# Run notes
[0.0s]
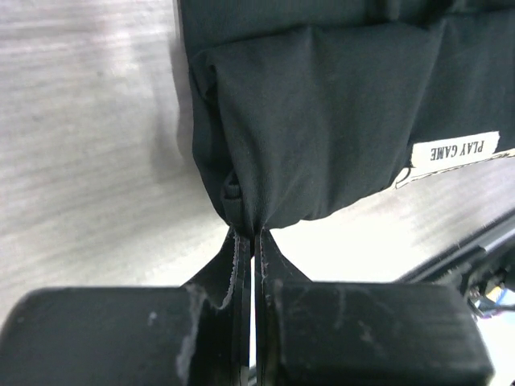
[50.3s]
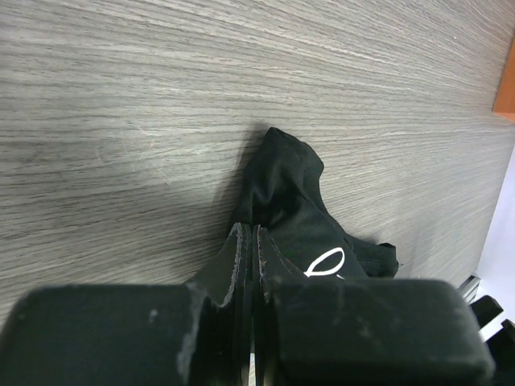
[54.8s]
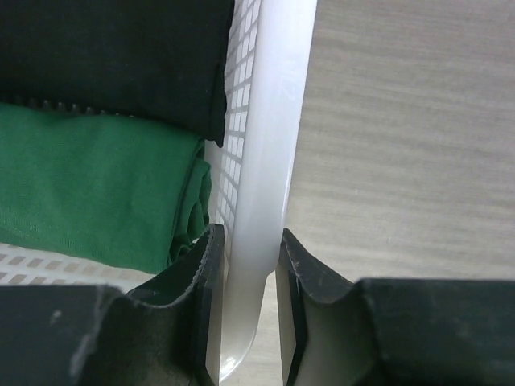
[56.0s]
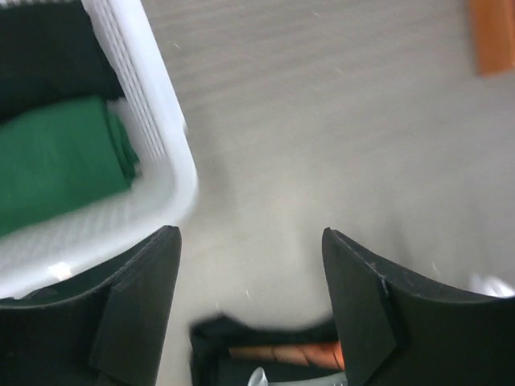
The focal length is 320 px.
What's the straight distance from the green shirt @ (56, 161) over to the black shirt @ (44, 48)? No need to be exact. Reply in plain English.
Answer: The estimated distance from the black shirt @ (44, 48) to the green shirt @ (56, 161) is 8cm.
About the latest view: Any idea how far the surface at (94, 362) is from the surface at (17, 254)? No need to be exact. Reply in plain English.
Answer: The estimated distance from the surface at (17, 254) to the surface at (94, 362) is 22cm.
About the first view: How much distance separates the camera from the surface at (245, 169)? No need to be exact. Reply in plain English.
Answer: The surface at (245, 169) sits 14cm from the camera.
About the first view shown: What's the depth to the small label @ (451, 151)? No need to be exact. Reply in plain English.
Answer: The distance between the lens and the small label @ (451, 151) is 20cm.
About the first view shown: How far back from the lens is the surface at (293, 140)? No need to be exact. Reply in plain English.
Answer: In camera coordinates, the surface at (293, 140) has a depth of 15cm.
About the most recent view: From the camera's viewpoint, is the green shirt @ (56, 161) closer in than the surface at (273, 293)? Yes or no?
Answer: yes
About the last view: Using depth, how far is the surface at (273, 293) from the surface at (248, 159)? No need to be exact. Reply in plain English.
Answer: The surface at (273, 293) and the surface at (248, 159) sit about 15cm from each other.
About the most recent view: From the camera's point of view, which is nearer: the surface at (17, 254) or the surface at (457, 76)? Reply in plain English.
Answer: Of the surface at (17, 254) and the surface at (457, 76), the one in front from the camera's view is the surface at (17, 254).
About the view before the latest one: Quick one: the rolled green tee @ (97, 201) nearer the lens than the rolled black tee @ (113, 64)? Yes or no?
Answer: yes
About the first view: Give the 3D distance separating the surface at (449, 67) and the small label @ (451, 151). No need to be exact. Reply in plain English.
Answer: As the crow flies, the surface at (449, 67) to the small label @ (451, 151) is 5cm.
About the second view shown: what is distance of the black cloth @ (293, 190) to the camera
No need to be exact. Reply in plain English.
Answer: The camera sees the black cloth @ (293, 190) at a depth of 17cm.
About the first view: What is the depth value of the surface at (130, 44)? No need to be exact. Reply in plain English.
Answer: In camera coordinates, the surface at (130, 44) has a depth of 12cm.
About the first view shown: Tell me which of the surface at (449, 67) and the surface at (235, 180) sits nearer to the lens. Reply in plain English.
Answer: Of the surface at (235, 180) and the surface at (449, 67), the one nearer the lens is the surface at (235, 180).
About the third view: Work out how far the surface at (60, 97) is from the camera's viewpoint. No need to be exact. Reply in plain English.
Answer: Relative to the camera, the surface at (60, 97) sits at a depth of 20cm.
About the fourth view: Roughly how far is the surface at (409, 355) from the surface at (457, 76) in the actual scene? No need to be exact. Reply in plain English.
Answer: Straight-line distance, the surface at (409, 355) to the surface at (457, 76): 42cm.
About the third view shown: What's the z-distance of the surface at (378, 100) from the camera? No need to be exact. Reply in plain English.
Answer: The camera's distance to the surface at (378, 100) comes out to 21cm.
